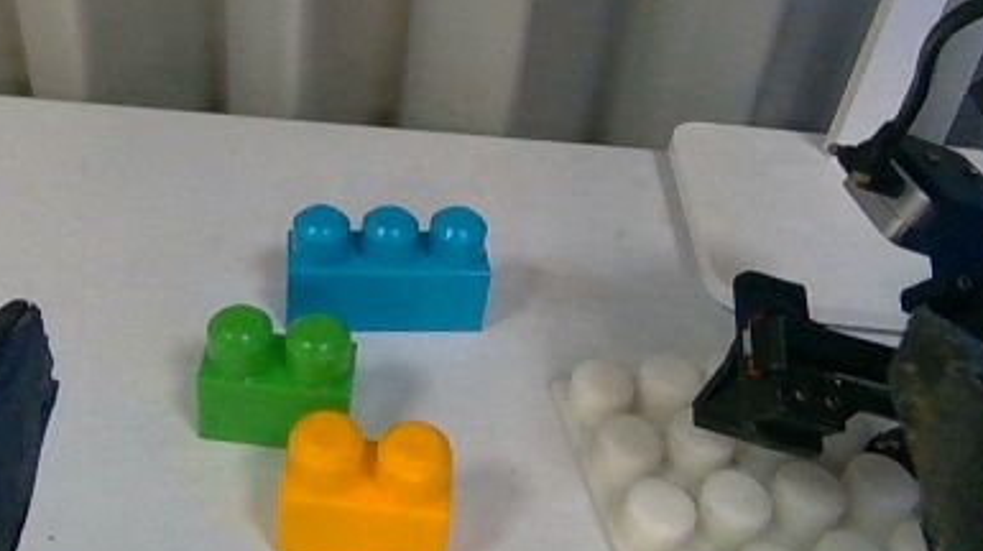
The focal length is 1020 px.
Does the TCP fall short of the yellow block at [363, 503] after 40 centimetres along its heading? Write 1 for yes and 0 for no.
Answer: 0
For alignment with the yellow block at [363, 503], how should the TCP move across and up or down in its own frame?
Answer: 0.9 centimetres left, then 22.7 centimetres down
